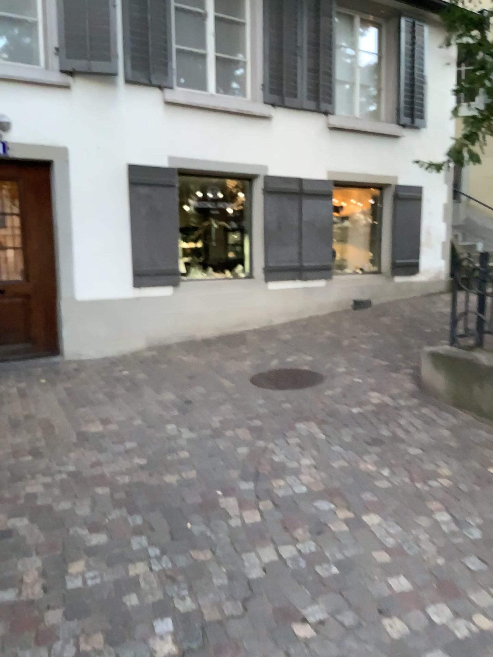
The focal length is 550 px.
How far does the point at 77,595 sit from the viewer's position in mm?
2281

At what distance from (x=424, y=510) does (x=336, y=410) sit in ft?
5.19

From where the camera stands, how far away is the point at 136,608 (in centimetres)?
221

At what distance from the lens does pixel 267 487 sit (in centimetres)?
327

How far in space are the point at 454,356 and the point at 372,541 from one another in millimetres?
2192

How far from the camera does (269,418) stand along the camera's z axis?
14.5 feet

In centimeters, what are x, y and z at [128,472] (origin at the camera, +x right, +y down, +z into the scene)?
(-73, 94, 346)

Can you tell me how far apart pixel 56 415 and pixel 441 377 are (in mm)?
3198

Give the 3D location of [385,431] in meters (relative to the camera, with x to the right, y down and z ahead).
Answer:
(1.04, 0.82, 4.11)

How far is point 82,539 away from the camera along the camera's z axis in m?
2.70

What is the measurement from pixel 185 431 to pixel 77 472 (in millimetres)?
915

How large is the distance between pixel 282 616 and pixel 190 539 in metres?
0.69

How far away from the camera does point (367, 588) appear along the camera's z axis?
7.77 ft

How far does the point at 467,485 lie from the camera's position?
331 cm

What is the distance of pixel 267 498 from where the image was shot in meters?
3.14

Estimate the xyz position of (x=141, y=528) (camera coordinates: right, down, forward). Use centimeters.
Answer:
(-53, 105, 281)

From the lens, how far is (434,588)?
2381mm
